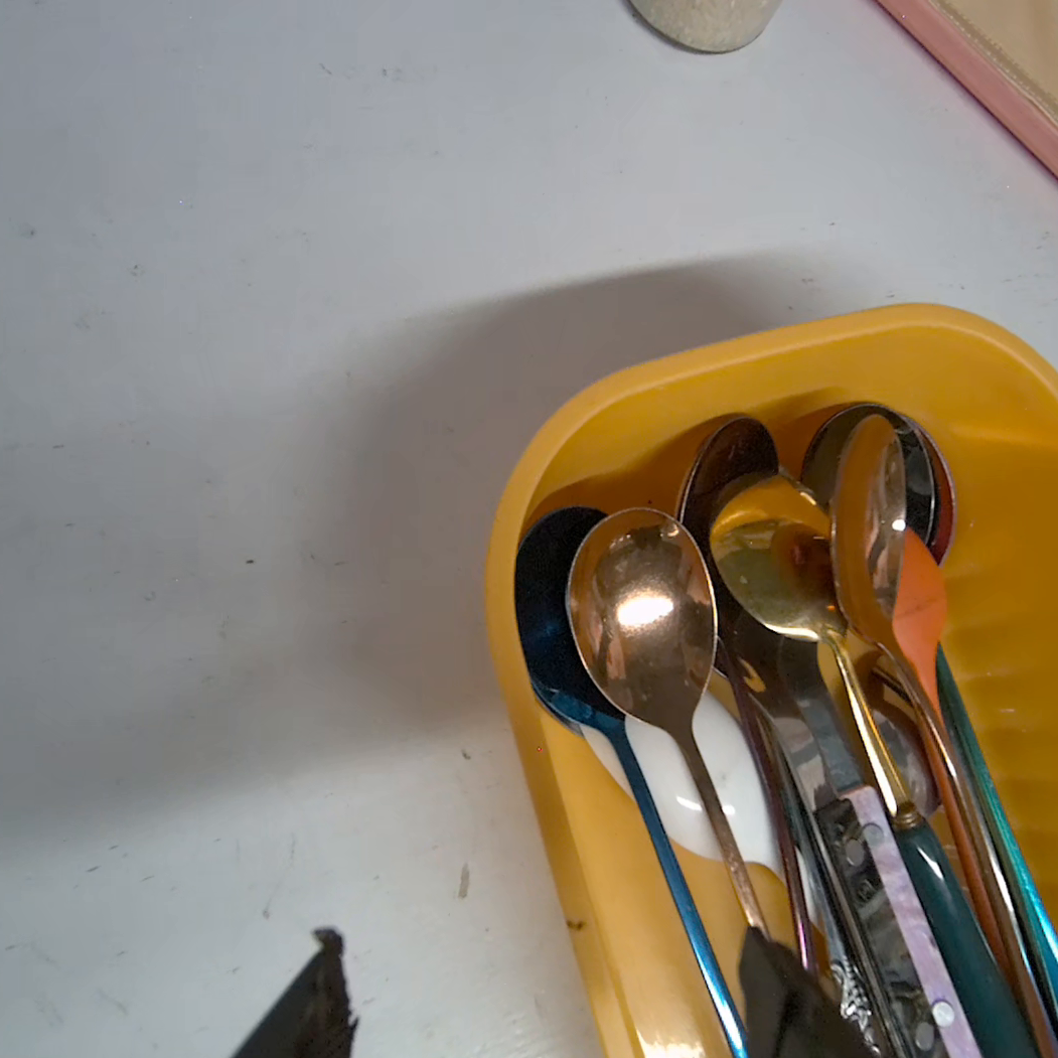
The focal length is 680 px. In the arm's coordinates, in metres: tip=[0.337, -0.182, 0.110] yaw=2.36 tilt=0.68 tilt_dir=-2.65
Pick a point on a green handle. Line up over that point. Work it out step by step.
Green handle: pixel (997, 1021)
Spot straight below the gripper: (465, 850)
Gap right in the image ≈ 0.143 m
Gap up in the image ≈ -0.044 m
Image right, in the arm's axes = (cos(yaw), sin(yaw)) = (cos(2.36), sin(2.36)) = (-0.710, 0.704)
Image up, in the arm's axes = (-sin(yaw), cos(yaw)) = (-0.704, -0.710)
Move = gap right * image right + gap up * image up = 0.143 * (-0.710, 0.704) + (-0.044) * (-0.704, -0.710) = (-0.071, 0.132) m
Target = tip + move = (0.337, -0.182) + (-0.071, 0.132) = (0.266, -0.050) m
Distance to move = sqrt((-0.071)^2 + 0.132^2) = 0.150 m
Lined up to begin with (within 0.02 m)? 0.150 >= 0.02, so no
